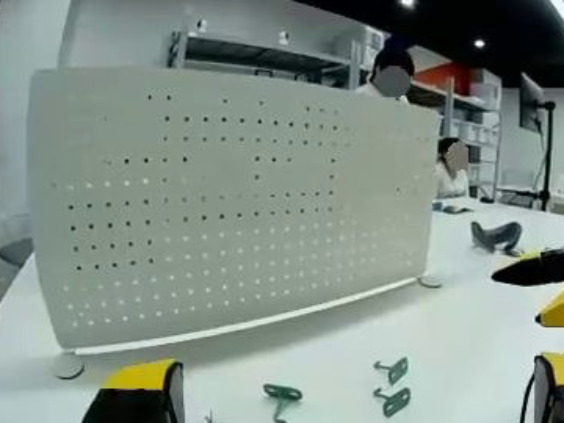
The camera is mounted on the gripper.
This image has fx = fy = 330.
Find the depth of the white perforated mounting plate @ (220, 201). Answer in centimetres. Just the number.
44.7
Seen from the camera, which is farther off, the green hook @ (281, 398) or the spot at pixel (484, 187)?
spot at pixel (484, 187)
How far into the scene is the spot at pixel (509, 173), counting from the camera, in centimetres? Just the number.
415.4
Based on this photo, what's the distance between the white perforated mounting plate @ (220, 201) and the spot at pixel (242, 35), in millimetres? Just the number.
2883
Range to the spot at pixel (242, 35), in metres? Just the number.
2.803
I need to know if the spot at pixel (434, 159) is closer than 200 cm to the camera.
yes
